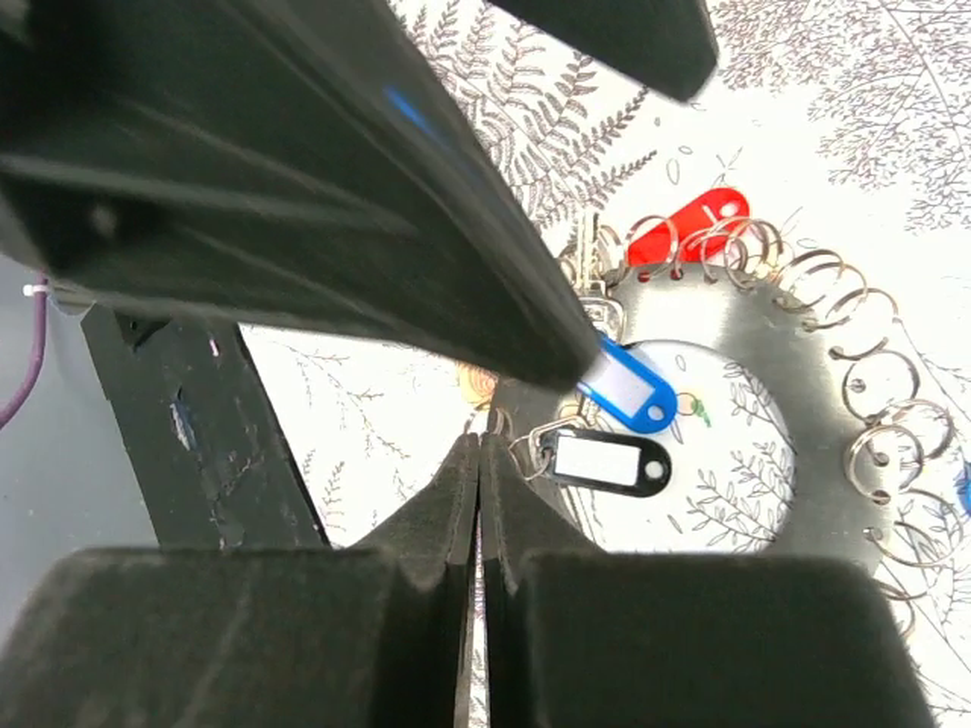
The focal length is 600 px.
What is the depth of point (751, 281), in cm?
19.9
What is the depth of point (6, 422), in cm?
42.7
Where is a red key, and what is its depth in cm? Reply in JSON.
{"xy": [722, 203], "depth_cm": 20.6}
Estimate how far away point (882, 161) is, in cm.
18.3
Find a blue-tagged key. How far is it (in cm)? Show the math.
Location: (622, 382)
Opposite edges: (610, 413), (647, 366)
Size in the image = √((647 − 610)² + (413 − 366)²) = 60 px
True size ≈ 2.1 cm
Depth = focal length × true size / size in the image = 600 × 2.1 / 60 = 21.0 cm
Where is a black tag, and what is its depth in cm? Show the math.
Location: (592, 458)
Opposite edges: (541, 450), (671, 473)
Size in the image = √((671 − 541)² + (473 − 450)²) = 132 px
True size ≈ 4.8 cm
Depth = focal length × true size / size in the image = 600 × 4.8 / 132 = 21.8 cm
